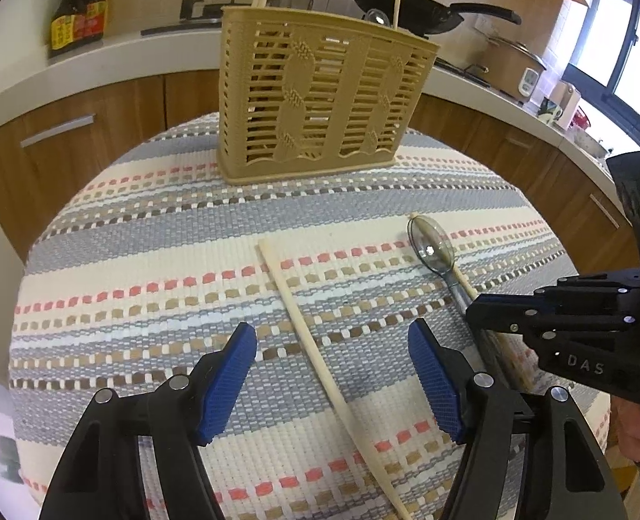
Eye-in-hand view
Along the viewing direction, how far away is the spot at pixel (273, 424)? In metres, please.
about 0.121 metres

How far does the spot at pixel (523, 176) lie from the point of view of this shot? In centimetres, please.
about 70.3 centimetres

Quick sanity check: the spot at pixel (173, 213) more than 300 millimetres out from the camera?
no

